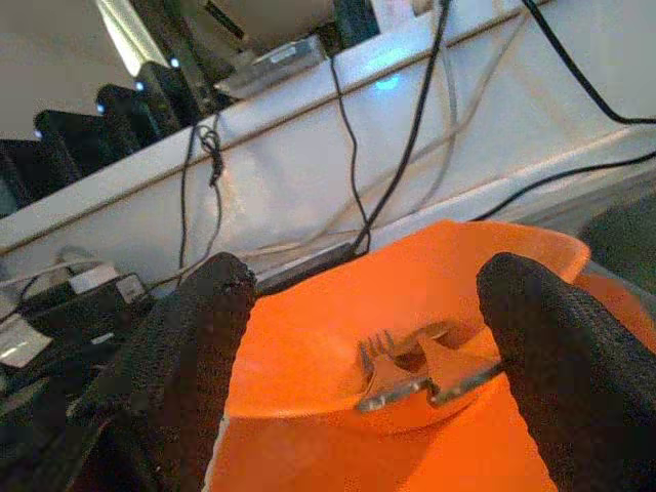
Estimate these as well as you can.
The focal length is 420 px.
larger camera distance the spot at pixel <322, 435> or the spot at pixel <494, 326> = the spot at pixel <322, 435>
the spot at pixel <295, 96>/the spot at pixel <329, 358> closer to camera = the spot at pixel <329, 358>
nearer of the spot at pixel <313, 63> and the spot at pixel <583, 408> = the spot at pixel <583, 408>
